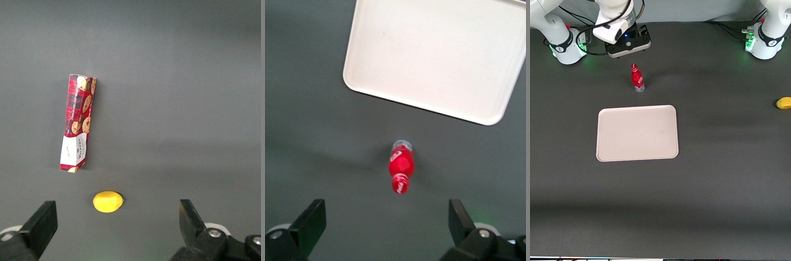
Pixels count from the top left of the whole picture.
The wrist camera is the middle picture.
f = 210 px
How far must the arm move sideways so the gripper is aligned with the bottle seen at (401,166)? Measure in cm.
1.4 to the right

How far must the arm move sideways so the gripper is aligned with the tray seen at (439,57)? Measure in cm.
10.1 to the right

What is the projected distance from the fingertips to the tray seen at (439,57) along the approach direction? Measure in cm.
33.7

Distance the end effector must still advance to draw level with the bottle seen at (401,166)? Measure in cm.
22.8

